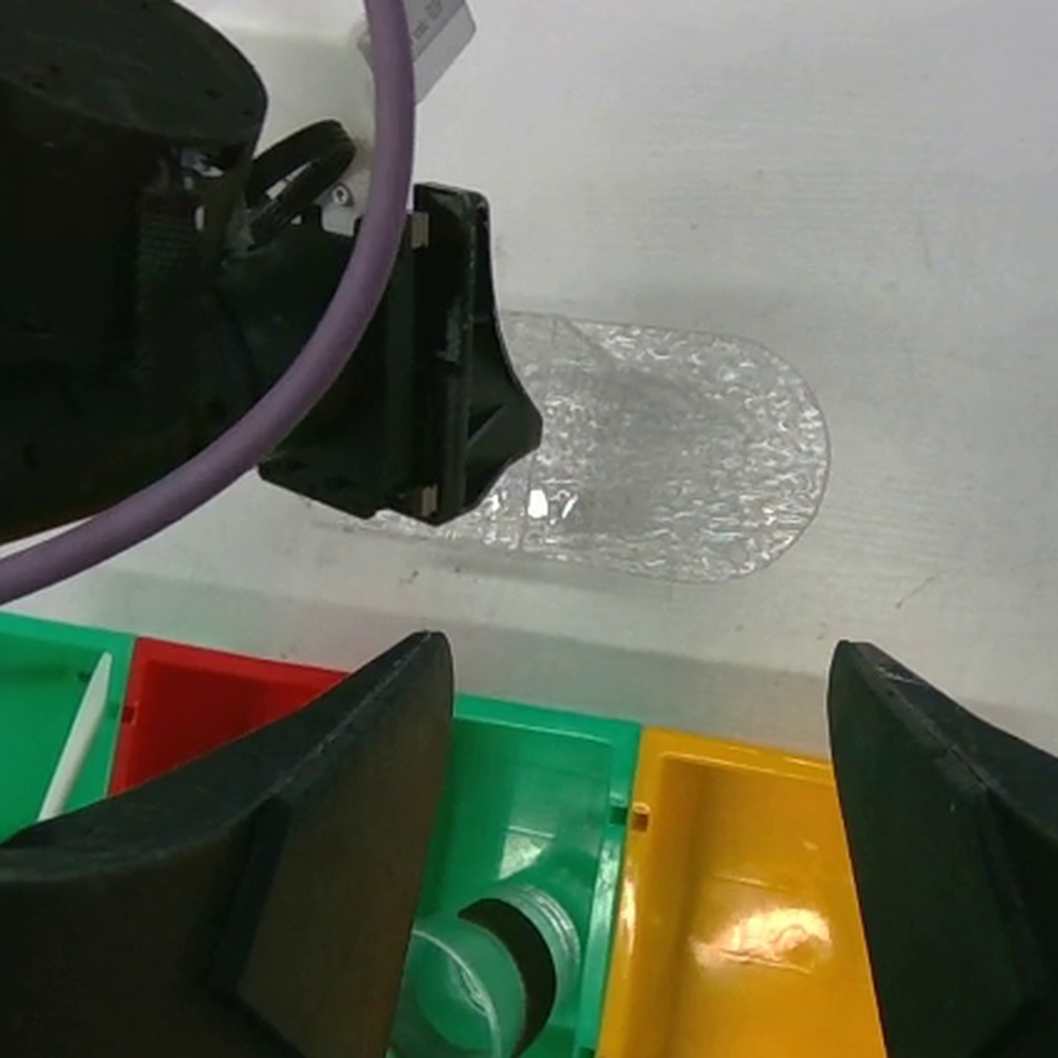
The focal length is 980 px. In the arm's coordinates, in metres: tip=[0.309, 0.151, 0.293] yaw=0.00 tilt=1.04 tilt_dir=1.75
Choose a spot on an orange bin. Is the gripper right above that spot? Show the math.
Orange bin: pixel (740, 1001)
Where the gripper would land: (838, 674)
Offset right in the image ≈ -0.045 m
Offset up in the image ≈ -0.139 m
Image right, in the arm's axes = (cos(yaw), sin(yaw)) = (cos(0.00), sin(0.00)) = (1.000, 0.000)
Image up, in the arm's axes = (-sin(yaw), cos(yaw)) = (0.000, 1.000)
Move = offset right × image right + offset up × image up = -0.045 × (1.000, 0.000) + (-0.139) × (0.000, 1.000) = (-0.045, -0.139) m
Goal = tip + move = (0.309, 0.151) + (-0.045, -0.139) = (0.264, 0.012) m
Length of the move = √((-0.045)² + (-0.139)²) = 0.146 m
Lined up (within 0.02 m)? 0.146 ≥ 0.02, so no
